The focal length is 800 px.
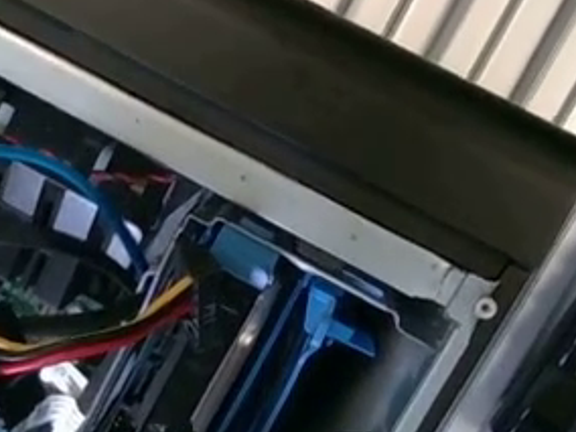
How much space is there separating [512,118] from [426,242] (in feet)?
0.111

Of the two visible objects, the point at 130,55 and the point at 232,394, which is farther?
the point at 232,394

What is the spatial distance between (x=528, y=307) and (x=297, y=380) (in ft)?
0.519

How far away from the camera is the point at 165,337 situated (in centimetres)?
21.1

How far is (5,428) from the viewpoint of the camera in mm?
165

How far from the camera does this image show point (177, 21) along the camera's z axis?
17.9cm

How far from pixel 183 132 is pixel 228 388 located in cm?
7.6

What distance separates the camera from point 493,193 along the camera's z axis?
0.182 m

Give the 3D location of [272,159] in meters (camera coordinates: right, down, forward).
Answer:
(-0.004, -0.013, 0.184)

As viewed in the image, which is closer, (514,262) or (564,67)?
(514,262)

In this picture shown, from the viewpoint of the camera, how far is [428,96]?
0.182 meters

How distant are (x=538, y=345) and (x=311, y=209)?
209mm

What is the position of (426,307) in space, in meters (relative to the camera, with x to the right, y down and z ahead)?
(0.032, 0.021, 0.196)

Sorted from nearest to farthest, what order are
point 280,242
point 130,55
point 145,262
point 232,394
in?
point 130,55 < point 280,242 < point 232,394 < point 145,262

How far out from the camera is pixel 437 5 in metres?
0.342

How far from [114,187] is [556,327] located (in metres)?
0.204

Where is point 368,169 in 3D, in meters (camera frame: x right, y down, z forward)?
(0.017, -0.011, 0.182)

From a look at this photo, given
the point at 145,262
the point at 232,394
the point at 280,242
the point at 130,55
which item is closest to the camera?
the point at 130,55

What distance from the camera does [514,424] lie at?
0.344m

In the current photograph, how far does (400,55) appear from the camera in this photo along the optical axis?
0.608ft

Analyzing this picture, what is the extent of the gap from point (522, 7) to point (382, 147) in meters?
0.191

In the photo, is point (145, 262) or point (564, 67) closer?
point (145, 262)

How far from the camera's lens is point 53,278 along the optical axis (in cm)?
26.9
